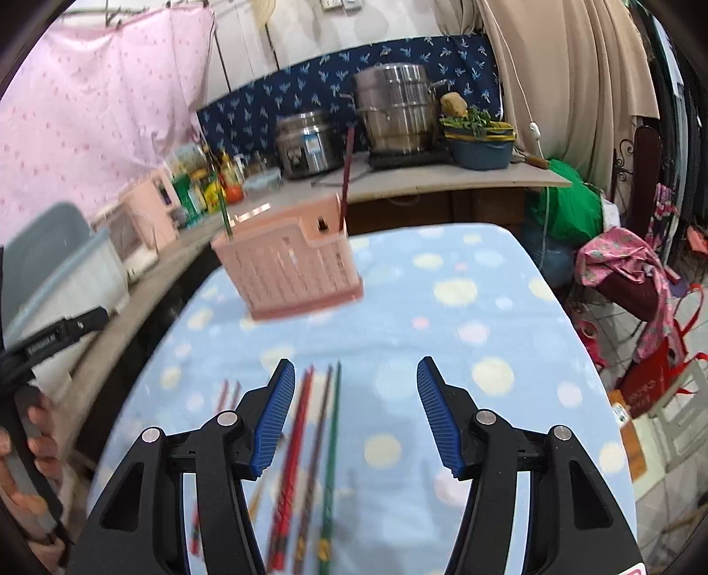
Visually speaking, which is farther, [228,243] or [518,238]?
[518,238]

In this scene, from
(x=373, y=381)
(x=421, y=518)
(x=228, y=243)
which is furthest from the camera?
(x=228, y=243)

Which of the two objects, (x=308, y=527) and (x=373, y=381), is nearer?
(x=308, y=527)

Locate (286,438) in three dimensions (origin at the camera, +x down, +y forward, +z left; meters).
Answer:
(0.147, 0.253, 0.072)

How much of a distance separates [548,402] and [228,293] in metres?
0.556

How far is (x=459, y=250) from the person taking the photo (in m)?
0.445

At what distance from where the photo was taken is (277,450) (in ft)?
0.794

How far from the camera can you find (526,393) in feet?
0.734

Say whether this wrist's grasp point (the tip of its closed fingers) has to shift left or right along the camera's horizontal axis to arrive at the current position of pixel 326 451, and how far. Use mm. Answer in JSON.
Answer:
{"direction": "left", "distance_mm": 29}

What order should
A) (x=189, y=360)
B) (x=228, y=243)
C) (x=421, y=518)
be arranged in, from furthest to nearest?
(x=189, y=360) > (x=228, y=243) > (x=421, y=518)

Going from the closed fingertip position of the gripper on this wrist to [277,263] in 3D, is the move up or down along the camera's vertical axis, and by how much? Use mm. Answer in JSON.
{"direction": "up", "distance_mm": 81}

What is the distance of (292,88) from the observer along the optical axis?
3.071ft

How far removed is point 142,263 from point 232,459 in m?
0.777

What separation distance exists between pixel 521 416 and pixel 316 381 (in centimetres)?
22.4

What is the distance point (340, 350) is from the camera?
0.332 metres

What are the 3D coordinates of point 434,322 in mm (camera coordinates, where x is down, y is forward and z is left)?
(31, 329, -97)

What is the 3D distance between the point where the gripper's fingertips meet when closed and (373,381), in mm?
166

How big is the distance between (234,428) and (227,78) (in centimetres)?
158.8

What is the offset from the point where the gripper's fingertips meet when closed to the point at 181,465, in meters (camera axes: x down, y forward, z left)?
(0.015, -0.070, 0.054)

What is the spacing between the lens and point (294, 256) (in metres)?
0.350

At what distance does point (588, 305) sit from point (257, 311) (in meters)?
1.498

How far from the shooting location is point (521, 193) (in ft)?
2.391

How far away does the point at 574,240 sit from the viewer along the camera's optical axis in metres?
0.732

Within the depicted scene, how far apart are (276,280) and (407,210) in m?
0.569

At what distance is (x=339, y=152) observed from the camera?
3.158ft

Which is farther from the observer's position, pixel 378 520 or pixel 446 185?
pixel 446 185

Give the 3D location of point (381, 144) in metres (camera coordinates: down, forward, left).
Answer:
(-0.511, 0.814, -0.085)
